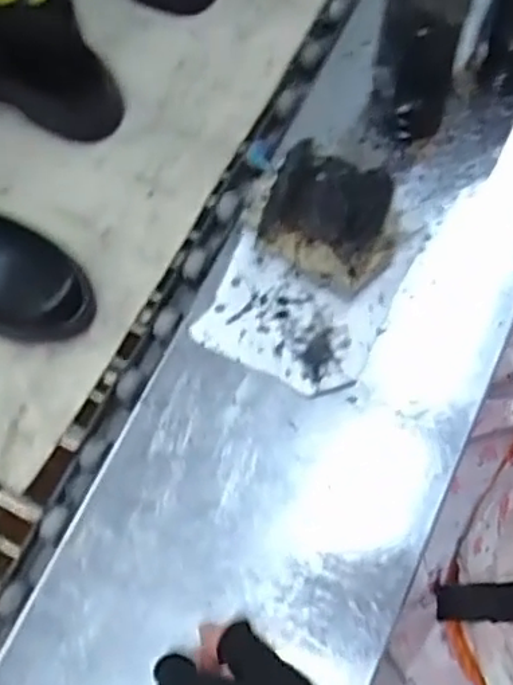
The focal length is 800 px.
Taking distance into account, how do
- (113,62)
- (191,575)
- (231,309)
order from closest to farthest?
(191,575) < (231,309) < (113,62)

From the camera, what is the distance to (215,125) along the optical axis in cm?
71.0

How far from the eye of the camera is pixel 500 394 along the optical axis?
2.004ft

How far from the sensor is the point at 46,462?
2.019ft

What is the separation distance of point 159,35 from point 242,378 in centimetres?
33.6

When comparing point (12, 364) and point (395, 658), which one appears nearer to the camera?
point (395, 658)

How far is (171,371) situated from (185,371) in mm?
11

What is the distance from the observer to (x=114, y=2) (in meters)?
0.740

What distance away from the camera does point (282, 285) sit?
2.001 feet

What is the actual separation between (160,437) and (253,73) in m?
0.349

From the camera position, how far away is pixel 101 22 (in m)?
0.723

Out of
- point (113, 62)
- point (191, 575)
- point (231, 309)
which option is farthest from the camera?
point (113, 62)

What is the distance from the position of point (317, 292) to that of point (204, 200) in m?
0.141

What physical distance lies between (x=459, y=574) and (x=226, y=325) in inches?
9.75

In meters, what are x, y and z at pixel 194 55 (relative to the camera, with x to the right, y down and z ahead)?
(-0.054, -0.254, 0.720)

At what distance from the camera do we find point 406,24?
1.866ft

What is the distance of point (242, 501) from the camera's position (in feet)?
1.855

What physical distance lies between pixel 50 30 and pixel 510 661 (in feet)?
1.718

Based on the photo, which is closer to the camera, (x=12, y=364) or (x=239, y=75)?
(x=12, y=364)

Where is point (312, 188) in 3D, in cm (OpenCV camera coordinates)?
(3.9, -10.8, 56.1)

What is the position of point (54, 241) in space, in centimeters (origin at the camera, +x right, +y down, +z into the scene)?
(-16.3, -8.2, 66.4)

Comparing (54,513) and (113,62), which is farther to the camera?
(113,62)

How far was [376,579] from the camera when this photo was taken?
0.549 metres
